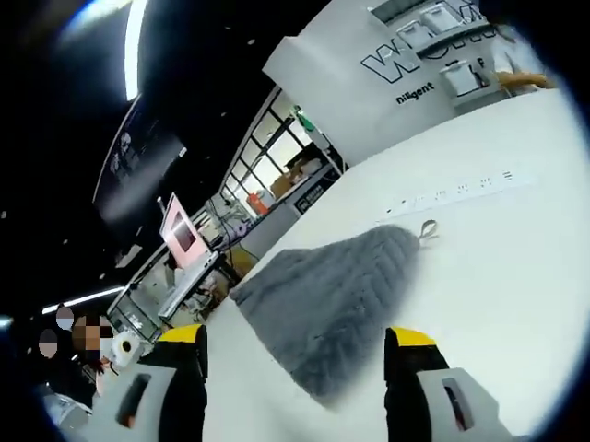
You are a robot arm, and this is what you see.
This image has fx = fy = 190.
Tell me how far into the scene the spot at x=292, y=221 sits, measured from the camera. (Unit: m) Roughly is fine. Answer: 2.13m
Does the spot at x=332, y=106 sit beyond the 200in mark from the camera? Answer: No
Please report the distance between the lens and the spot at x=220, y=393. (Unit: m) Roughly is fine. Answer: 0.21m
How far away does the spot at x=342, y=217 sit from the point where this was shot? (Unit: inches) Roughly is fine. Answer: 19in
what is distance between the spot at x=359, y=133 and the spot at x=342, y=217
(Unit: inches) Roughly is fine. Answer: 85in
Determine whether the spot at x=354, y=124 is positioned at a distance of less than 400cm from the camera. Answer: Yes
